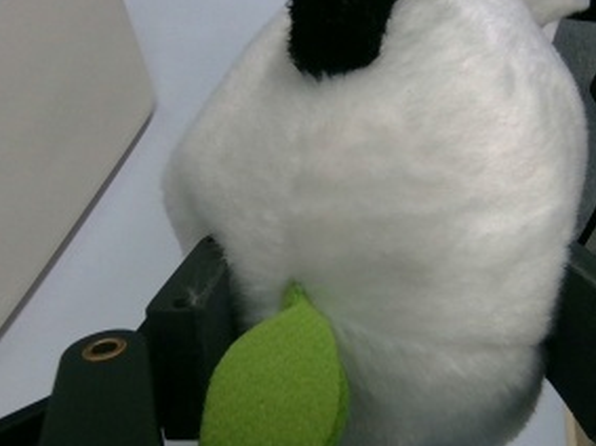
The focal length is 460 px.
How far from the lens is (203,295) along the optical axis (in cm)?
7.6

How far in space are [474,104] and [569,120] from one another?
0.021m

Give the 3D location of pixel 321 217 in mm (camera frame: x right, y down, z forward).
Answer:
(4, -1, 77)

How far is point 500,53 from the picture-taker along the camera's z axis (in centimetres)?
7.0

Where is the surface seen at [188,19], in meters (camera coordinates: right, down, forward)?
(-0.100, -0.189, 0.434)

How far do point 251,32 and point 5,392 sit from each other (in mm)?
331

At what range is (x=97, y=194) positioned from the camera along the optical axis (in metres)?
0.329

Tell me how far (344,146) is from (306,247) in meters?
0.019

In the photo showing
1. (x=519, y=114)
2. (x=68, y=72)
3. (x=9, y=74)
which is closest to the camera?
(x=519, y=114)

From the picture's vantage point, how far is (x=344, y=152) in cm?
7.4

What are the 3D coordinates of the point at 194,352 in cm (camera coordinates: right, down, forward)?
(-1.6, 2.1, 7.4)

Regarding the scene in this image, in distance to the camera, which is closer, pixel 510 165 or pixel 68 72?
pixel 510 165

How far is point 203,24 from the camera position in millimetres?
429

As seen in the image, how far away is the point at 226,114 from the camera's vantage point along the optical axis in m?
0.087

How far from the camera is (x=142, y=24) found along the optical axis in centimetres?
43.1

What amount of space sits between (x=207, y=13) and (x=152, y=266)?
266mm

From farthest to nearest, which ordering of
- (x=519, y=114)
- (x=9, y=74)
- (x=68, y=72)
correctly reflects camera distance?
(x=68, y=72)
(x=9, y=74)
(x=519, y=114)

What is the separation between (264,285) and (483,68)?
53 mm

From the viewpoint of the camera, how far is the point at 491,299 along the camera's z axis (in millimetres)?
72

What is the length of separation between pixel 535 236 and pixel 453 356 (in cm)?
2.4

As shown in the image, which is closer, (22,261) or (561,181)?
(561,181)

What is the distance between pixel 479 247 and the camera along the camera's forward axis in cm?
7.0
